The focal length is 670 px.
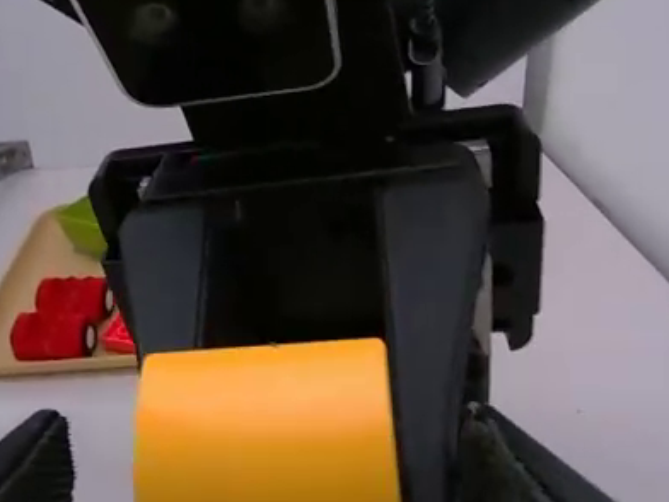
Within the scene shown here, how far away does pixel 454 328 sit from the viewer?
4.42 inches

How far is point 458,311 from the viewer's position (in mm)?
114

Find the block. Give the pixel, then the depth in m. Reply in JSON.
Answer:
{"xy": [268, 453], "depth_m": 0.083}

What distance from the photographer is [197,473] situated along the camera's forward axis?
3.25 inches

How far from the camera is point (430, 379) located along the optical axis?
10.8cm

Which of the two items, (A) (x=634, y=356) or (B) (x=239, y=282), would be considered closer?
(B) (x=239, y=282)

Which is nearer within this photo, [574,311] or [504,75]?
[574,311]

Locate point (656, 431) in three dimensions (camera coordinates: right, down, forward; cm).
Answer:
(20.0, 11.2, 45.4)

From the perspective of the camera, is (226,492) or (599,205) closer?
(226,492)

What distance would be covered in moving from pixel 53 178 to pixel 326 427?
0.80 m

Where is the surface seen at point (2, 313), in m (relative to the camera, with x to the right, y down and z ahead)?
(-0.287, 0.055, 0.556)

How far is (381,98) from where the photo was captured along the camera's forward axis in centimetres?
13.8

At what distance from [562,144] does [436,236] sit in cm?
75.6

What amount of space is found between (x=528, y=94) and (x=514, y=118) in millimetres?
771

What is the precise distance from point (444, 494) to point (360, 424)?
0.078ft

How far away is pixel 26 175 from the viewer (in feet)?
2.64

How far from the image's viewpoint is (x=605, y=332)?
53.7 cm

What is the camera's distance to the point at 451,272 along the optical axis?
0.12m
